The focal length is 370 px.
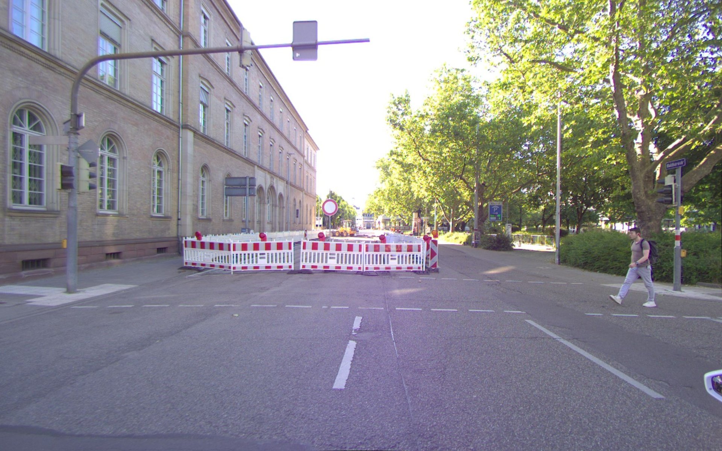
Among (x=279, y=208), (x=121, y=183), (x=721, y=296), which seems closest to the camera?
(x=721, y=296)

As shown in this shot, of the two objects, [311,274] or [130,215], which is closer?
[311,274]

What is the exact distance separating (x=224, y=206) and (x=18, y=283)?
1472 centimetres

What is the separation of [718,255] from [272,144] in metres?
30.2

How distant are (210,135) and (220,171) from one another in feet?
7.54

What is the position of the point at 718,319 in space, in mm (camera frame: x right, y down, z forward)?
(6348, 1568, 6618)

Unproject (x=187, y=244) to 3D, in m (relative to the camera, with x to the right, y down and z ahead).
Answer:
(-6.23, 0.54, 13.07)

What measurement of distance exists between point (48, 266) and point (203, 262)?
163 inches

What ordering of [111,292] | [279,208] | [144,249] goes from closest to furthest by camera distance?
1. [111,292]
2. [144,249]
3. [279,208]

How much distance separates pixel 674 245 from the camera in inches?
410

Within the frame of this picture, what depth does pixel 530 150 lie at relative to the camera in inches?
989

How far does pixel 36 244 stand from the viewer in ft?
33.0

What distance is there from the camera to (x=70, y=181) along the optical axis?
28.4 feet

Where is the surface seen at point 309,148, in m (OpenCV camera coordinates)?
(-8.05, -11.37, 54.71)

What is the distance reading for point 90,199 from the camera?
39.7 feet

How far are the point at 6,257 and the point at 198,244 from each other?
15.9 ft

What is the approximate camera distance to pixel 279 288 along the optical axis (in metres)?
8.63

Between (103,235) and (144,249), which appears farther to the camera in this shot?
(144,249)

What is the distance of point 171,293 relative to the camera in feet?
27.1

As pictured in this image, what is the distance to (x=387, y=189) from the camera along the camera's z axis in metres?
63.3

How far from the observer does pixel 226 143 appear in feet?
72.6

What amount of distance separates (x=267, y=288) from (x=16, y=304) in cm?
462
